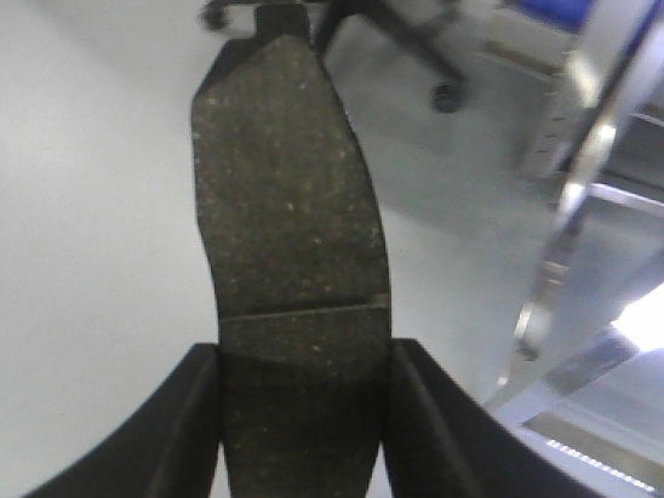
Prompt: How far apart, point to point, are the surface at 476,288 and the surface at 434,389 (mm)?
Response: ~1073 mm

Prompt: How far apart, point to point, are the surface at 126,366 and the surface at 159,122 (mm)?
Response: ~536 mm

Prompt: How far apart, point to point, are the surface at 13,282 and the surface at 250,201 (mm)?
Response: ~1191 mm

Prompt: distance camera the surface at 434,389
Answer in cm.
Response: ~9.6 cm

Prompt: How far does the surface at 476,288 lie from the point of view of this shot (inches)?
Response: ~44.8 in

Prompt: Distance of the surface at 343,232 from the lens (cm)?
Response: ~11.0 cm

